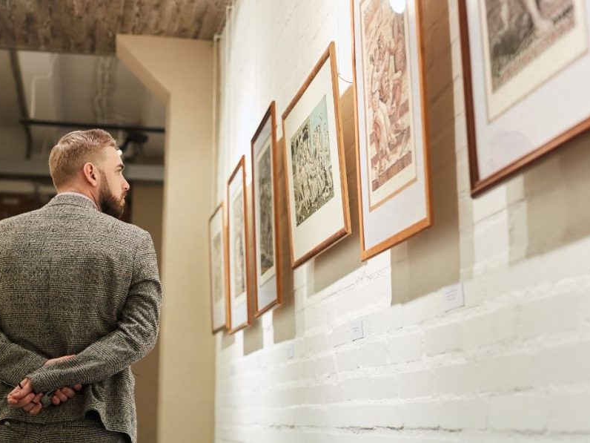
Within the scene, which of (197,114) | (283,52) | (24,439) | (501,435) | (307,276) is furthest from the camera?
(197,114)

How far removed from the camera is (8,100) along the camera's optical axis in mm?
8513

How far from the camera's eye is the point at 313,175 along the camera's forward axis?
2990 millimetres

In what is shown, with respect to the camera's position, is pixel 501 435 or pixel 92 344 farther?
pixel 92 344

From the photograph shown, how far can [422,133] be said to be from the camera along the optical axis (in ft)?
6.60

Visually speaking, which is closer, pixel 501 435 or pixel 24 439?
pixel 501 435

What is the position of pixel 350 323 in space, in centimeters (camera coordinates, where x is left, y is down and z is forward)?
(-17, 32, 268)

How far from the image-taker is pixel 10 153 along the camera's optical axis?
9641mm

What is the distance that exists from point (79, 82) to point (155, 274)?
6.26m

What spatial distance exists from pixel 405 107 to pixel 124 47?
4.21 m

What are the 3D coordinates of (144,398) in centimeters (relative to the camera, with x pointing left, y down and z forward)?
(161, 190, 918)

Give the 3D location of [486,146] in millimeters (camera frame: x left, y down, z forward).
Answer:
(-390, -152, 1716)

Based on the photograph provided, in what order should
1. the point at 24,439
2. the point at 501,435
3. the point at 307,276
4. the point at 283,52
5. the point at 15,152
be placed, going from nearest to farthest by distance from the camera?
the point at 501,435
the point at 24,439
the point at 307,276
the point at 283,52
the point at 15,152

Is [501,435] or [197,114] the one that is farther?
[197,114]

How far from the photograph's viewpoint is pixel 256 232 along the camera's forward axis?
12.8 ft

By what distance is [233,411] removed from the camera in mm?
4731

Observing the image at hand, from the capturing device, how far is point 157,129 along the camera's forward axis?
8.73 m

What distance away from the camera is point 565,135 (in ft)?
4.67

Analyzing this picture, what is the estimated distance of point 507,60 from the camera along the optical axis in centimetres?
165

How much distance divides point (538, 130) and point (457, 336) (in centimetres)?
58

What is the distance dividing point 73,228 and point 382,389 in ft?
3.14

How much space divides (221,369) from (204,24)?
2347 mm

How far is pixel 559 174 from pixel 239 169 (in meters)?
3.07
